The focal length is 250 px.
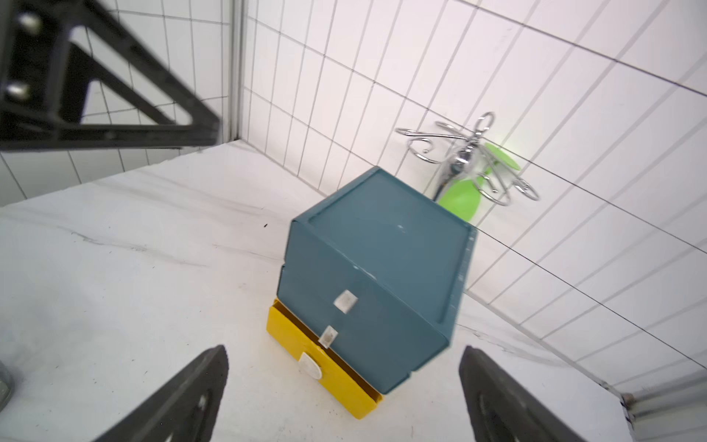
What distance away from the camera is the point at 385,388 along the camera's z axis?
0.295m

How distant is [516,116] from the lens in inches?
16.79

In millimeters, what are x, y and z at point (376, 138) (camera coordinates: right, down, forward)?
(75, -179, 575)

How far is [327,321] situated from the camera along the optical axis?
0.304m

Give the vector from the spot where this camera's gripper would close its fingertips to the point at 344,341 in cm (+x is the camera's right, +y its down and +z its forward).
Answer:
(-0.1, 8.6, 20.6)

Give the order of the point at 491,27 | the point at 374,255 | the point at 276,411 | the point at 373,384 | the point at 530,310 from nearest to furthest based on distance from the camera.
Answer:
the point at 374,255 → the point at 373,384 → the point at 276,411 → the point at 491,27 → the point at 530,310

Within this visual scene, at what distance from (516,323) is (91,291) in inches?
32.11

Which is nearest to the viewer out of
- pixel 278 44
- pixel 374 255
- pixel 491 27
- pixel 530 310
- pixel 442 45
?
pixel 374 255

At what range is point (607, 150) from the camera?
0.389 meters

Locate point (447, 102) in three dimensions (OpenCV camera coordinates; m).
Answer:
(0.196, -0.210, 0.471)

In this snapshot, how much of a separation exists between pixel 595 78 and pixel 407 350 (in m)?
0.454

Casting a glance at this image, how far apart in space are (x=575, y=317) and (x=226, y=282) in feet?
2.295

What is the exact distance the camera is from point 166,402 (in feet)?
0.217

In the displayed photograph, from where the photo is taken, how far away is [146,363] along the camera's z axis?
0.326 meters

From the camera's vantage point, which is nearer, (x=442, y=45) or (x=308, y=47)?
(x=442, y=45)

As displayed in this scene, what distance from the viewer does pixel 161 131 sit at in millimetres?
119

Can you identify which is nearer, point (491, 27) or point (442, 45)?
point (491, 27)

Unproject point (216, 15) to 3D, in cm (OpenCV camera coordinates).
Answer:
(-30.6, -46.0, 59.1)

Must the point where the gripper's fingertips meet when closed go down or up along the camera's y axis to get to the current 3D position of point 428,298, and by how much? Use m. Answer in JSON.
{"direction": "down", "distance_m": 0.023}

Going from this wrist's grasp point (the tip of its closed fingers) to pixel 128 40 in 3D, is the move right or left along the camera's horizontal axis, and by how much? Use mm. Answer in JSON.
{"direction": "left", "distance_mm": 109}

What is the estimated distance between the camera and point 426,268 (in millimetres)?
284

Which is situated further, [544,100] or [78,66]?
[544,100]

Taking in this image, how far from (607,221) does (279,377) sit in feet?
1.948

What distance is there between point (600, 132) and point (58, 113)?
603mm

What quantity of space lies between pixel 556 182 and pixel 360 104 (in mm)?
406

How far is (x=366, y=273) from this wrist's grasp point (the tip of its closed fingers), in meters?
0.148

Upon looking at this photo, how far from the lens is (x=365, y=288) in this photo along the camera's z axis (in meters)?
0.248
